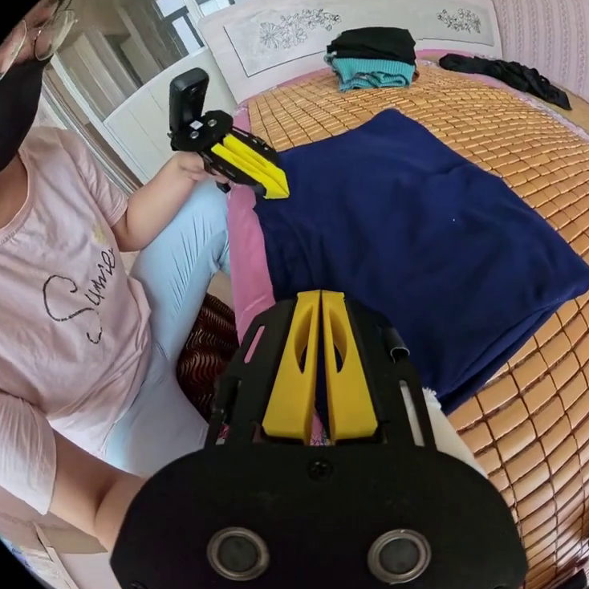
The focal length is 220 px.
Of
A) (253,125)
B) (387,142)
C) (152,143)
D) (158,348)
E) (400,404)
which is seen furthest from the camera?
(152,143)

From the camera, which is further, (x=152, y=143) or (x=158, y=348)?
(x=152, y=143)

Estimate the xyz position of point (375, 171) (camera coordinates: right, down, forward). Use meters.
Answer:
(0.113, -0.178, 0.281)

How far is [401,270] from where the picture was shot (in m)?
0.208

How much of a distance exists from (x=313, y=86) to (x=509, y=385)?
1.056 metres

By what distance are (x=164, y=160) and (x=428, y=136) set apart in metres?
1.572

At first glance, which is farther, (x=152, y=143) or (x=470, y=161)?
(x=152, y=143)

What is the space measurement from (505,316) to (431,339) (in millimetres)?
78

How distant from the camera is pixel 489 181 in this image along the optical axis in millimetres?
210

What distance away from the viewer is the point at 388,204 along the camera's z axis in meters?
0.248

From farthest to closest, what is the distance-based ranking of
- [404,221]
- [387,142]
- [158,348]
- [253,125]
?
[253,125], [158,348], [387,142], [404,221]

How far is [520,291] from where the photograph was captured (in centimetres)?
14.8

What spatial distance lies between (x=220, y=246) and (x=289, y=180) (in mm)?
281

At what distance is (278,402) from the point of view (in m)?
0.066

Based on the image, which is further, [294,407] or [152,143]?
[152,143]

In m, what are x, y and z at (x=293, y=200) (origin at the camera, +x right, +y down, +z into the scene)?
(-0.004, -0.135, 0.309)

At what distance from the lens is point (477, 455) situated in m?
0.119

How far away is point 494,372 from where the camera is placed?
132 millimetres

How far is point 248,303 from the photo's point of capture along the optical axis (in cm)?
27.3

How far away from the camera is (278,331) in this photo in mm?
92

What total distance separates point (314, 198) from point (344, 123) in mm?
286

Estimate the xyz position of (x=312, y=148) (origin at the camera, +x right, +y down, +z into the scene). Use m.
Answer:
(0.027, -0.267, 0.363)

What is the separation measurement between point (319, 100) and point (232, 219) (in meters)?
0.520
